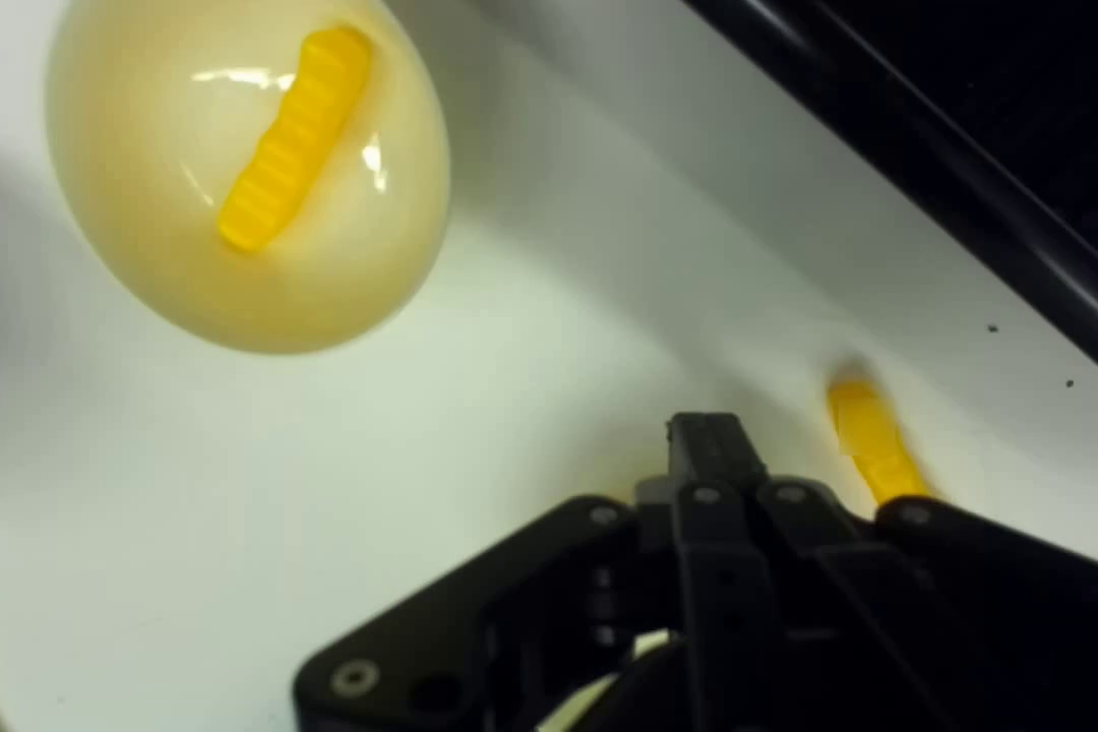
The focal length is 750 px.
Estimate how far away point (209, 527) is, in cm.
22.6
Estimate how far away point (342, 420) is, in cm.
20.6
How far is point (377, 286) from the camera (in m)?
0.163
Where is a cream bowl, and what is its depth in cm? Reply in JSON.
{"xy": [135, 203], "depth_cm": 16.2}
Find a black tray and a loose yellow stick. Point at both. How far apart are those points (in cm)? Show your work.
Black tray: at (949, 183), depth ≈ 13.6 cm
Loose yellow stick: at (871, 437), depth ≈ 18.0 cm
Gap across the image ≈ 5.1 cm
Depth gap = 18.0 - 13.6 = 4.4 cm
Total distance = sqrt(gap across the image^2 + depth gap^2) = sqrt(5.1^2 + 4.4^2) = 6.7 cm
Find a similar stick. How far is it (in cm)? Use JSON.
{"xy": [292, 143], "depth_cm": 16.2}
